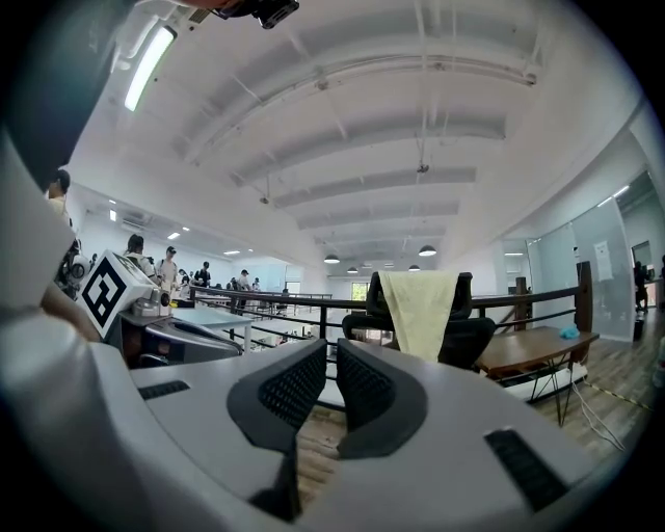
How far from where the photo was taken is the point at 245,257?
570.4 centimetres

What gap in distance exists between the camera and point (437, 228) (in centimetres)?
470.4

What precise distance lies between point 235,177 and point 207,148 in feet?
3.709

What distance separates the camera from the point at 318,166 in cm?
310.6

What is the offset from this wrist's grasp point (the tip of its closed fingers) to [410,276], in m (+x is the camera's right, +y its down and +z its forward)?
(0.199, -0.020, 0.254)

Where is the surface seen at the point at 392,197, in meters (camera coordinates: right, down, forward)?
(1.590, -1.742, 3.859)

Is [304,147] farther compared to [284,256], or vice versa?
[284,256]

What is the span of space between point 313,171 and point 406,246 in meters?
4.521

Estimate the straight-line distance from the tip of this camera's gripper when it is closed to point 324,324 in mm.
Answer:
1442

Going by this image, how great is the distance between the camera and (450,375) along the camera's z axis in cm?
4.9

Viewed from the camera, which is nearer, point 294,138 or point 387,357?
point 387,357

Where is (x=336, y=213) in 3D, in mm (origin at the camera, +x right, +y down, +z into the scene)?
(116, -1608, 4934)

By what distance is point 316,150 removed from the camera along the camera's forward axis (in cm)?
265.2

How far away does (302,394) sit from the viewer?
2.85 inches

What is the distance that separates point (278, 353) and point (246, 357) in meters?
0.018

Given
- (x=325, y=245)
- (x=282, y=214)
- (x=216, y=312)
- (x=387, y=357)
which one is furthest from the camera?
(x=325, y=245)

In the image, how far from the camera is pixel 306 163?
3005mm

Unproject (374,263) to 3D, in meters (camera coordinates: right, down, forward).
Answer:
(1.719, 0.006, 6.289)

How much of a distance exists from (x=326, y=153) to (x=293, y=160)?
73.3 centimetres

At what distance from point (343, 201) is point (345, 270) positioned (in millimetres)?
2880

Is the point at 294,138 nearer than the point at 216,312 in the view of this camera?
No

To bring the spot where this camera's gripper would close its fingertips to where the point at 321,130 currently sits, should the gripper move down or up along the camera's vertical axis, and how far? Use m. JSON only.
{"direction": "up", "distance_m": 2.336}

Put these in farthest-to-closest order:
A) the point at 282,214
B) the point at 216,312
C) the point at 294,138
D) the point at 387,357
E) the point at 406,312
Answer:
the point at 282,214
the point at 294,138
the point at 216,312
the point at 406,312
the point at 387,357

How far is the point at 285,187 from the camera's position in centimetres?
377.2

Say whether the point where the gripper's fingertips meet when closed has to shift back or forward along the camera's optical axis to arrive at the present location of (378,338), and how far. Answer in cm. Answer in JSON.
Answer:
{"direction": "forward", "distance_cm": 37.1}

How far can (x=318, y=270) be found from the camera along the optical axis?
6.201 meters

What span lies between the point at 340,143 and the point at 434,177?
7.299 ft
